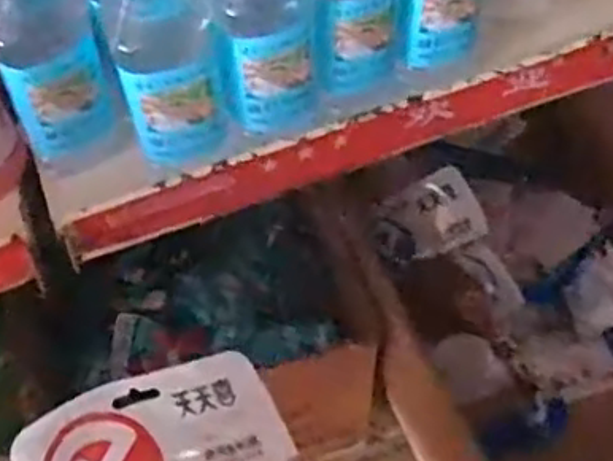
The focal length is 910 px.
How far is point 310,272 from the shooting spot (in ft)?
2.69

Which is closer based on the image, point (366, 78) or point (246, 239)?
point (366, 78)

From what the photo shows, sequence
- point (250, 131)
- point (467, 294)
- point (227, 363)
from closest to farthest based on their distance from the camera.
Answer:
point (227, 363), point (250, 131), point (467, 294)

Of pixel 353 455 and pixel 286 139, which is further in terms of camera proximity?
pixel 353 455

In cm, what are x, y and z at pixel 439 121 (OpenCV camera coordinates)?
(8.6, -7.1, 59.9)

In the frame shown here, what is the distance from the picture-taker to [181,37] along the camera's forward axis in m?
0.47

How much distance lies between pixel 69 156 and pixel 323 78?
0.16 m

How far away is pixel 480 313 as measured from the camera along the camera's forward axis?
2.569ft

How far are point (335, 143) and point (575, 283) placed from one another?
1.147 ft

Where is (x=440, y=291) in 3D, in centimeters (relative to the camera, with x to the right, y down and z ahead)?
(11.5, 5.2, 79.8)

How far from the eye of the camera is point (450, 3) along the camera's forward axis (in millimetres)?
538

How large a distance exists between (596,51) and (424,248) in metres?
0.26

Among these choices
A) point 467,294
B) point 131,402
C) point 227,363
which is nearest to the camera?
point 131,402

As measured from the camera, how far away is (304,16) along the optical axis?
50.0 cm

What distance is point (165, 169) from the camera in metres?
0.54

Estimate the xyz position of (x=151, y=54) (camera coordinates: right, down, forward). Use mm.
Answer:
(-81, -92, 474)

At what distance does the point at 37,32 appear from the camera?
487 mm

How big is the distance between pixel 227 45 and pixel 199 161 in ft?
0.28

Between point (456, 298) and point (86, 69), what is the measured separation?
0.41 m

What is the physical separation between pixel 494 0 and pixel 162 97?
9.74 inches

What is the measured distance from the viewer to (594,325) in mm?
825

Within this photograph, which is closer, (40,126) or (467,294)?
(40,126)

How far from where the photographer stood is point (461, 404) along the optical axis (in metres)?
0.78
